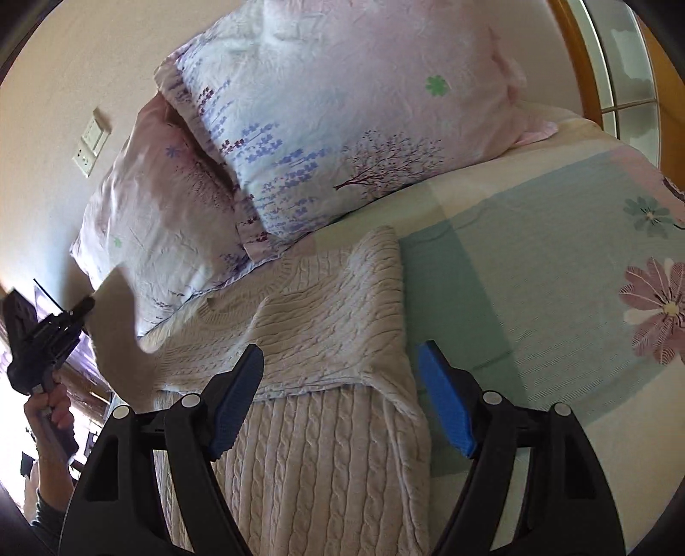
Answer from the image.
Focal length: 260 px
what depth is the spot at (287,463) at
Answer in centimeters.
approx. 16.5 centimeters
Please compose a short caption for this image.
Handheld grippers are used to fold a knitted garment.
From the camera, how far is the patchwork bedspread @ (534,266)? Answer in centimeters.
approx. 16.2 centimeters
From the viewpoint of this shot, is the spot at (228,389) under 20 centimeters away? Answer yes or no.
yes
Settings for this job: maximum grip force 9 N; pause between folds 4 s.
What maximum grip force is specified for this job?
9 N
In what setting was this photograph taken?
The photograph was taken at a bed in an indoor room.
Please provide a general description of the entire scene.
A cable-knit garment is partly folded on a bed, with two floral pillows behind it. Black gripper jaws with blue pads extend into the foreground, and a hand at the left holds another black gripping device that is lifting part of the garment. A light-coloured wall with a socket and a switch is visible in the background.
